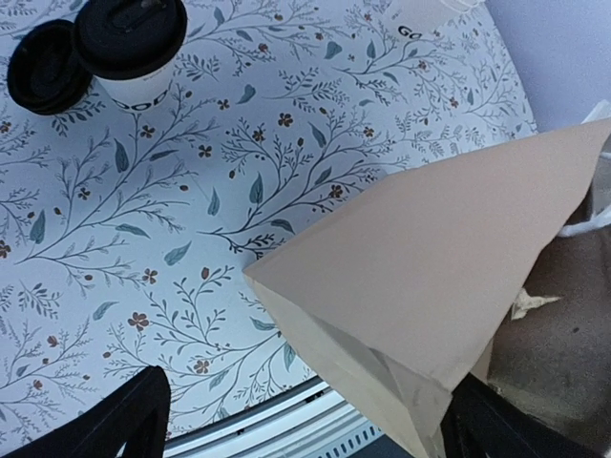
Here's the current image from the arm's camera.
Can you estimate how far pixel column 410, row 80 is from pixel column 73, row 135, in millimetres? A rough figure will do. 421 mm
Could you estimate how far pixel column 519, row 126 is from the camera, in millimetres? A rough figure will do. 507 mm
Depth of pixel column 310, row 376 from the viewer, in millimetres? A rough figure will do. 335 mm
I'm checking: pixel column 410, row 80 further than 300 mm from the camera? Yep
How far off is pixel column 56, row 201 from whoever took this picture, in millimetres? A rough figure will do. 252 mm
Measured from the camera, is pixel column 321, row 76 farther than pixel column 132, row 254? Yep
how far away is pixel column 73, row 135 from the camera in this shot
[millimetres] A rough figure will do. 259 mm
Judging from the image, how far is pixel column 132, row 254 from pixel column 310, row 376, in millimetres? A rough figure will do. 228 mm
